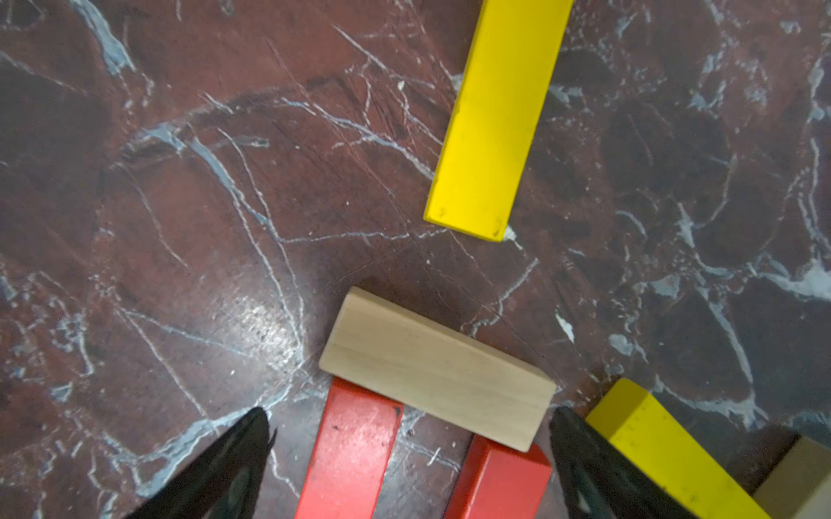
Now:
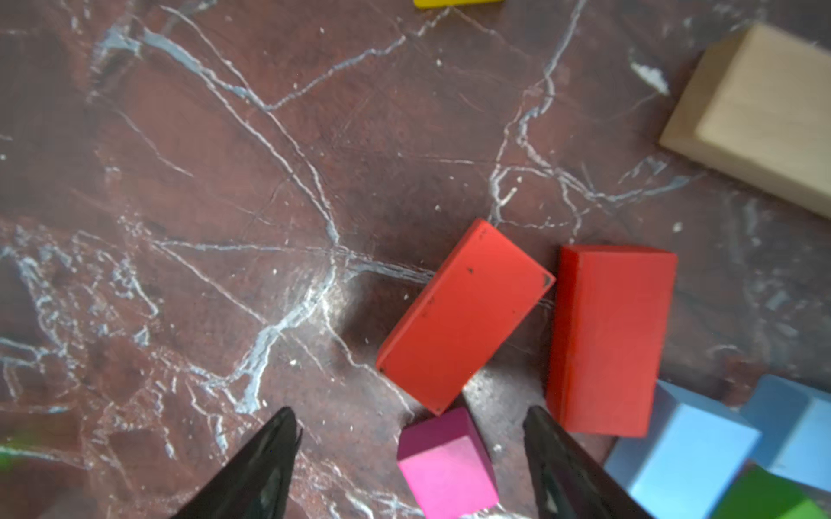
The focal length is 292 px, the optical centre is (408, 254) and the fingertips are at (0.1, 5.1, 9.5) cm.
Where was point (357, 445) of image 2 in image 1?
out of view
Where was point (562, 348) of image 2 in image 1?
[458, 506]
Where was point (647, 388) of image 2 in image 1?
out of view
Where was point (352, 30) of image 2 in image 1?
[371, 213]
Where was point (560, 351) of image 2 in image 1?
[456, 507]
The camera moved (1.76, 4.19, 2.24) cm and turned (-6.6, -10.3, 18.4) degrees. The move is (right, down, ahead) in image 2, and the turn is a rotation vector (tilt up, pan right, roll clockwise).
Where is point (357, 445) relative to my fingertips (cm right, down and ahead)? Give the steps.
In image 1: out of view, so can't triangulate
Depth by eye ~ 12.6 cm
Right of the camera ~ -2.2 cm
Down from the camera ~ 7.7 cm
Offset = (right, down, depth) - fingertips = (-2.2, 7.7, 12.6) - (0.1, 5.1, 9.5) = (-2.3, 2.6, 3.1) cm
Would closing now pinch that exact spot? no
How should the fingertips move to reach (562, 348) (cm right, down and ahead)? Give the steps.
In image 1: (458, 506)
Lens distortion: small, but non-square pixels can throw off triangulation
Depth by eye ~ 10.3 cm
Right of the camera ~ 5.4 cm
Down from the camera ~ 3.1 cm
Offset = (right, down, depth) - fingertips = (5.4, 3.1, 10.3) - (0.1, 5.1, 9.5) = (5.3, -2.0, 0.8) cm
Would closing now pinch that exact spot? no
